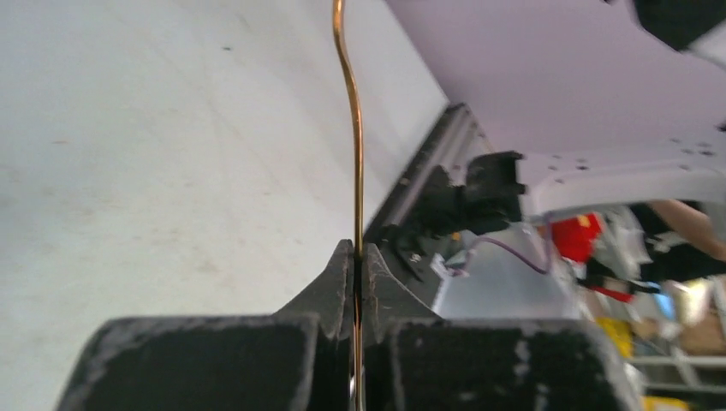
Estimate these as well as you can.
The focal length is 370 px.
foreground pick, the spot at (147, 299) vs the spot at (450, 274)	The spot at (147, 299)
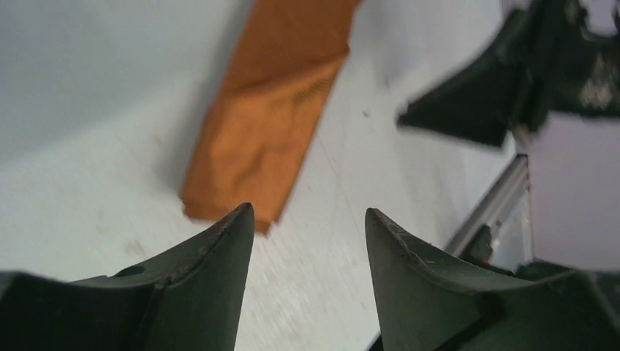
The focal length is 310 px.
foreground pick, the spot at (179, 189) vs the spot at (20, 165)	The spot at (20, 165)
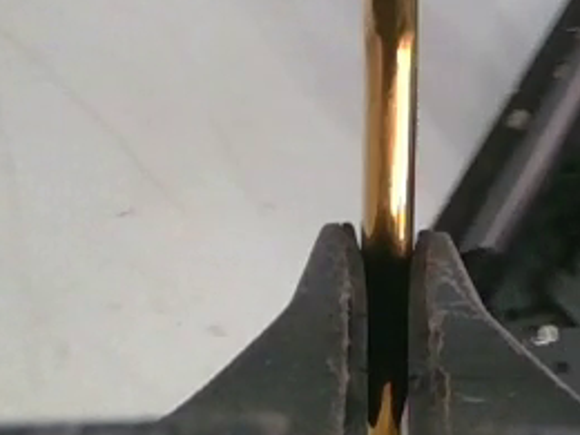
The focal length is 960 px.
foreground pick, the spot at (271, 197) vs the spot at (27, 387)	The spot at (27, 387)
